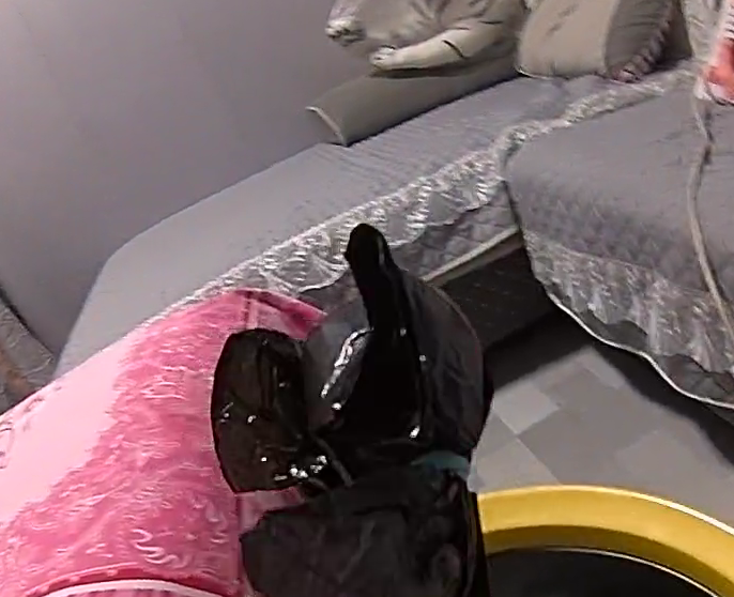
is the black bag @ (x=378, y=442) closer than 5.6 cm to the camera
(yes/no) Answer: no
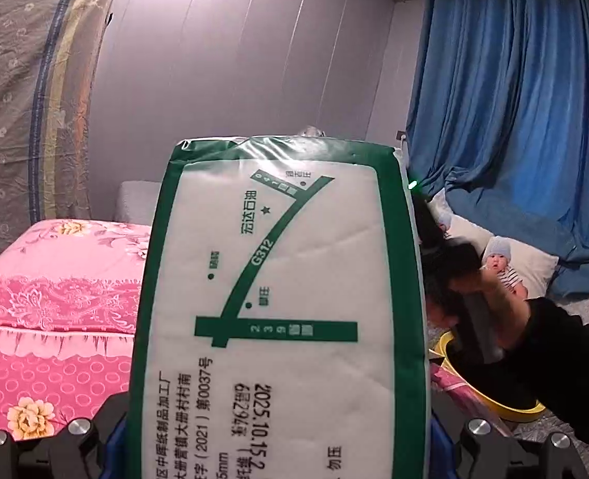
is the surface at (x=284, y=89) closer than 500 cm to the camera
(yes/no) Answer: yes
